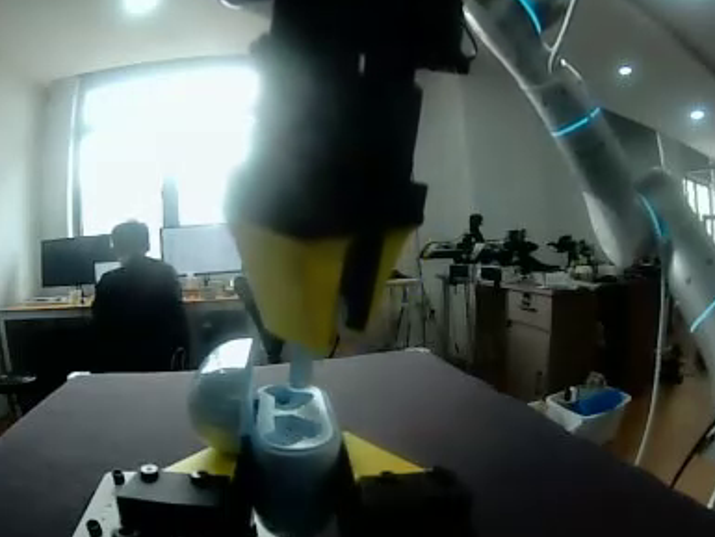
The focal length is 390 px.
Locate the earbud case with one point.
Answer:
[294, 433]

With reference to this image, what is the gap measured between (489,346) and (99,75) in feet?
11.368

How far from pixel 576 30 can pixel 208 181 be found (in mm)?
3247

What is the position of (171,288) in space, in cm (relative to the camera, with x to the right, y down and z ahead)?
(-81.9, 8.6, 159.4)

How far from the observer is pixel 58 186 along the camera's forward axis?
232.3cm

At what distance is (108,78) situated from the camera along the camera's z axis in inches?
93.60

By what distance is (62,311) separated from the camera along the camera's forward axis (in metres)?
1.704

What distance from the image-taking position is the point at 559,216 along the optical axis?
3.349 m

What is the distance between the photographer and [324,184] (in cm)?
8.2

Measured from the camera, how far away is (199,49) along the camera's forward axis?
2438 mm

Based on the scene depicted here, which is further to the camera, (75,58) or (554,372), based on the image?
(75,58)

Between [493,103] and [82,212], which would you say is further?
[493,103]

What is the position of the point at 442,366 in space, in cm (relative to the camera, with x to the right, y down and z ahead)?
(15.1, 16.7, 65.2)

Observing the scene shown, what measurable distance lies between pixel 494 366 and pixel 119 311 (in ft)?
6.543

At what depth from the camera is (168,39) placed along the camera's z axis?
7.256ft

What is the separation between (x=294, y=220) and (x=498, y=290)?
214.5 centimetres

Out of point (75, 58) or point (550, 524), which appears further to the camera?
point (75, 58)

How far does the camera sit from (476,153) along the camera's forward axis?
125.27 inches
